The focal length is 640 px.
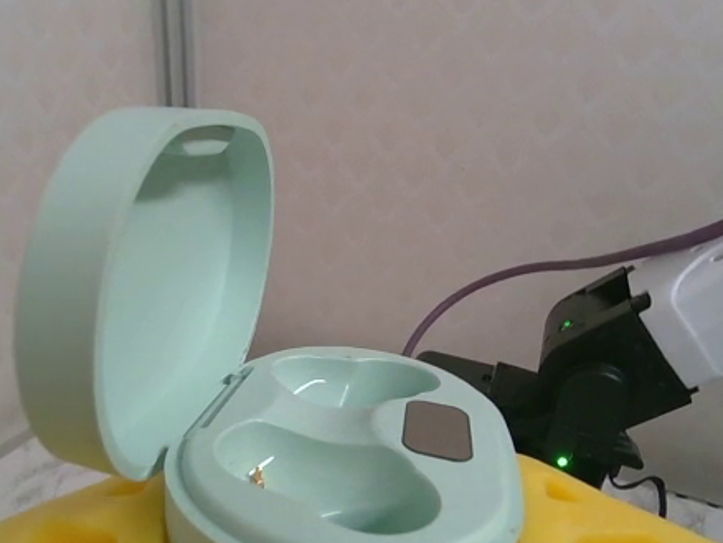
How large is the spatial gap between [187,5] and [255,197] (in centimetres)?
73.0

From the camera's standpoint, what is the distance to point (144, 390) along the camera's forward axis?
9.3 cm

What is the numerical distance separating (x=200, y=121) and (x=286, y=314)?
779mm

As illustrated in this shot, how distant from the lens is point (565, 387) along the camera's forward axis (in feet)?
1.043

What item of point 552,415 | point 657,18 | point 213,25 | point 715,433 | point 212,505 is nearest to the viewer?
point 212,505

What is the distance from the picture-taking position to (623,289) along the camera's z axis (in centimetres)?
34.1

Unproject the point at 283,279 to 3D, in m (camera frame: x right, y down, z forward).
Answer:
(-0.103, 0.011, 0.843)

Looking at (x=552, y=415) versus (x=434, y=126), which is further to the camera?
(x=434, y=126)

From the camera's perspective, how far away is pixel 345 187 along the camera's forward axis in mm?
765

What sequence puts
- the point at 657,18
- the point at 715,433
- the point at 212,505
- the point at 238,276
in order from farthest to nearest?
the point at 715,433 → the point at 657,18 → the point at 238,276 → the point at 212,505

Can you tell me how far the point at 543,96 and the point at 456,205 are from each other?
0.471 feet

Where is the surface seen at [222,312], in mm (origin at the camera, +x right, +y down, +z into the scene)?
(-26, 8, 119)

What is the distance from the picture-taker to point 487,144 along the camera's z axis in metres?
0.683

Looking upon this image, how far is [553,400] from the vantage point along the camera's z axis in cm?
32.9

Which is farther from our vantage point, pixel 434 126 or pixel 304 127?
pixel 304 127

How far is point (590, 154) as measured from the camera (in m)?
0.645

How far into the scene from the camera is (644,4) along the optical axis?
587 mm

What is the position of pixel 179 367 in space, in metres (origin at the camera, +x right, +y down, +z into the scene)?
(-0.030, 0.016, 0.104)

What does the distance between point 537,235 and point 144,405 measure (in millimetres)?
640

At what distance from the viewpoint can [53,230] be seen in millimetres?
66

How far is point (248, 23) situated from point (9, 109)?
284 mm

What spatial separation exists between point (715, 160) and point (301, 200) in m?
0.444

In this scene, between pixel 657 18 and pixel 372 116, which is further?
pixel 372 116
